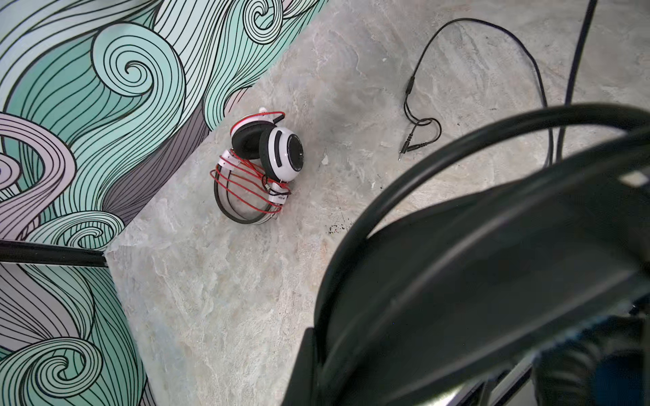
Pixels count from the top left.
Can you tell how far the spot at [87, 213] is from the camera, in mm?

555

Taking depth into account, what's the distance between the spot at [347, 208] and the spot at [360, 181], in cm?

5.6

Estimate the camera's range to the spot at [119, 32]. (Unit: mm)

412

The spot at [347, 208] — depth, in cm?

43.6

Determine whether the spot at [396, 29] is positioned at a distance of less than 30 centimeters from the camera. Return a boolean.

false

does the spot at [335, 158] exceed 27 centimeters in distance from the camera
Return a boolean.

true

